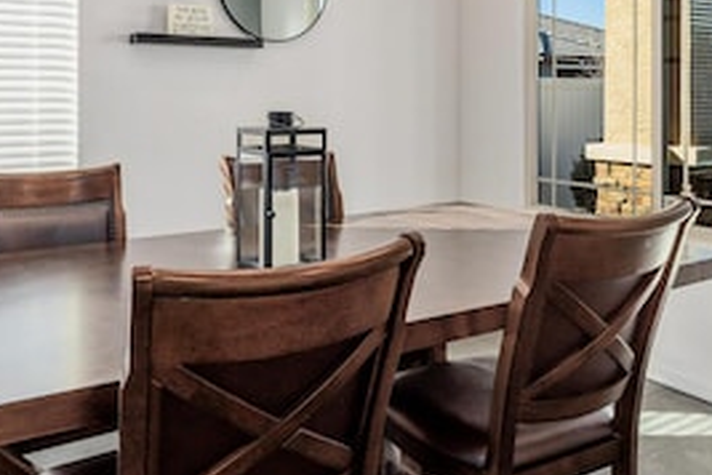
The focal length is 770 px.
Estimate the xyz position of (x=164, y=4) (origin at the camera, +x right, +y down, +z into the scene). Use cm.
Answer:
(-86, -104, 325)

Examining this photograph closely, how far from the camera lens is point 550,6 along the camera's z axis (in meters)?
3.75

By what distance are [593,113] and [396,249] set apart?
8.99 feet

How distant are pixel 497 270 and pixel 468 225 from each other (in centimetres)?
67

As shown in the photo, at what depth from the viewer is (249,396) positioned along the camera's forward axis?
46.4 inches

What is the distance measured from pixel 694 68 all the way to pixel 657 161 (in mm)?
439

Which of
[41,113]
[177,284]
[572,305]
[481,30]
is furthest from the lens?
[481,30]

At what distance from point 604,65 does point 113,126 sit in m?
2.26

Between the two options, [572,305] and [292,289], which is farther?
[572,305]

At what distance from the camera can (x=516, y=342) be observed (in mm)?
1543

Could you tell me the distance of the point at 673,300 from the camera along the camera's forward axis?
342 cm

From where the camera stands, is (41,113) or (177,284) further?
(41,113)

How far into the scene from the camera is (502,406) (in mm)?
1603

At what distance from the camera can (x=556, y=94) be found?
12.6 ft

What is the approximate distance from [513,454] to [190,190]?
2.16m

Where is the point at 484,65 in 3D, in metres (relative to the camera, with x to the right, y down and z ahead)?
(0.69, -0.95, 4.11)

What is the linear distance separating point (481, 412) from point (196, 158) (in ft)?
6.64

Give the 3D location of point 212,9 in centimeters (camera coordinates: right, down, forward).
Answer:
(-66, -105, 336)

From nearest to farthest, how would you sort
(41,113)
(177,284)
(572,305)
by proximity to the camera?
(177,284), (572,305), (41,113)

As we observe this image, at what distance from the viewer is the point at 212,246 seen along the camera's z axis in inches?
87.0

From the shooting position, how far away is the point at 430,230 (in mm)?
2433

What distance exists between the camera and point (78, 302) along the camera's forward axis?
1.60 meters
